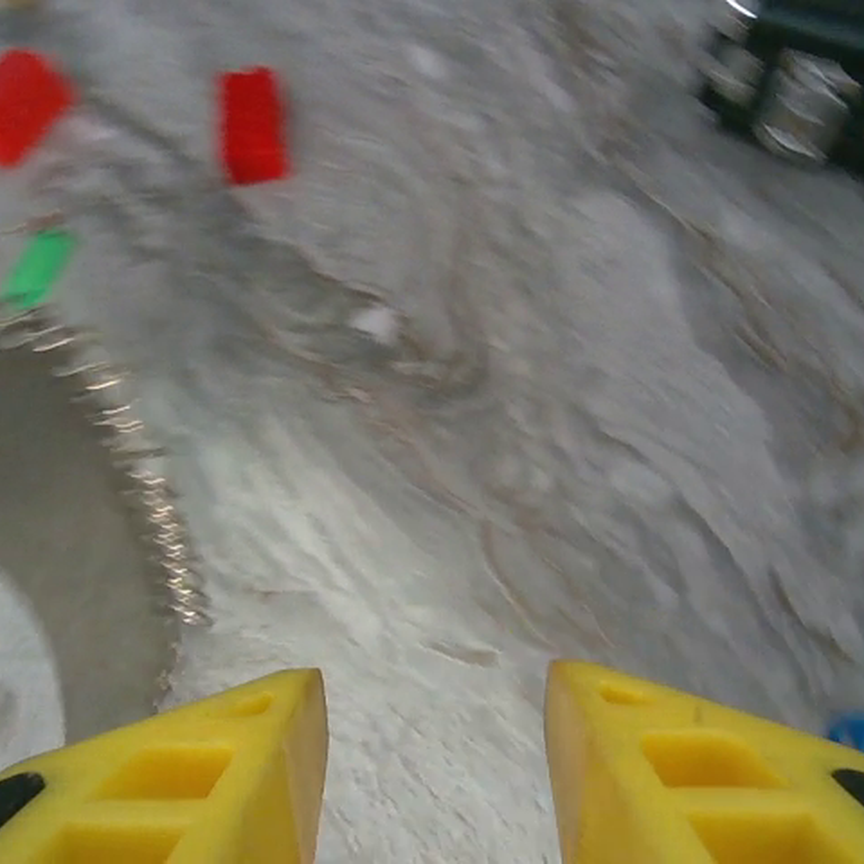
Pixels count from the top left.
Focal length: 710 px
To aim the arm at the red block at 20,98, jog it 22.2 centimetres to the left and 7.5 centimetres up.
Relative to the jaws, the side-to-side position of the green key at 40,265 is 19.5 centimetres to the left.
The green key at 40,265 sits 35.0 centimetres from the camera.
The axial distance from the jaws to the red block at 20,98 is 35.3 centimetres.
